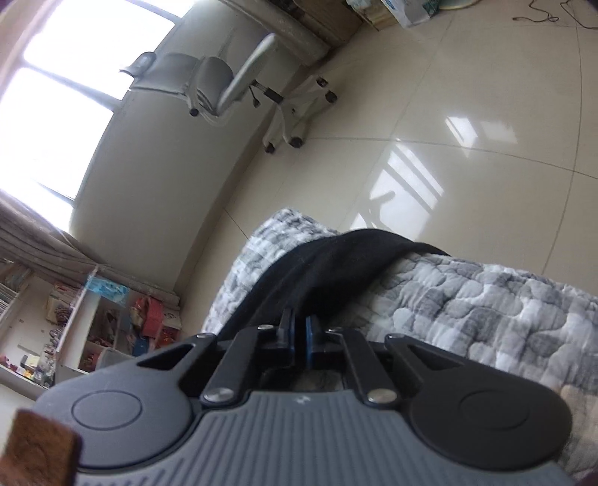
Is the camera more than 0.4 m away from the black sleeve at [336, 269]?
No.

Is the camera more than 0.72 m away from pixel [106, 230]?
Yes.

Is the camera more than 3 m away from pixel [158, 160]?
No.

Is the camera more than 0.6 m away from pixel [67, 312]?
Yes.

